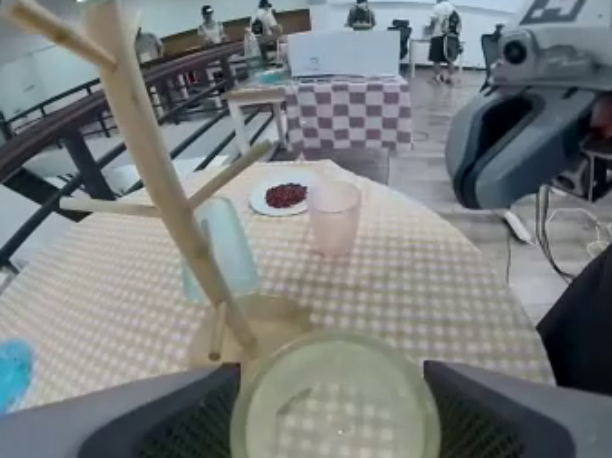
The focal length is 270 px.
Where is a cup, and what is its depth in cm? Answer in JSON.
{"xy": [335, 238], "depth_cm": 38.6}
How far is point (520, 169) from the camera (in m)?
0.126
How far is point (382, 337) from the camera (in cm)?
31.8
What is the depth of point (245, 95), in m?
1.353
